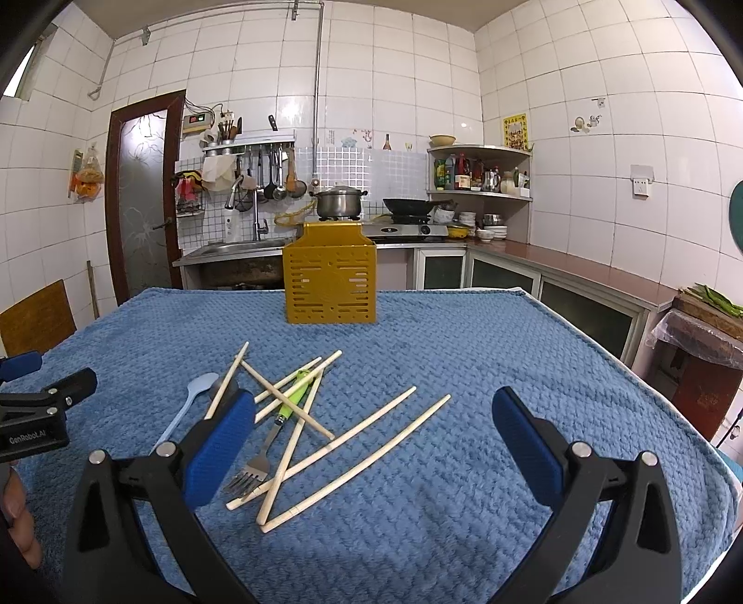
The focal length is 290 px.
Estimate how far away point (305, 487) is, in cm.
18.1
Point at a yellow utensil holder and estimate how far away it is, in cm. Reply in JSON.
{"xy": [330, 277], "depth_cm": 44.5}
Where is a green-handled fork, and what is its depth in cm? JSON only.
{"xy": [273, 430], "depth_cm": 23.3}
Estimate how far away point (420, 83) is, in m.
1.632
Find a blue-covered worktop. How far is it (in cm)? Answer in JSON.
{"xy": [465, 353], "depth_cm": 37.6}
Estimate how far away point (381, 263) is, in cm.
143.5
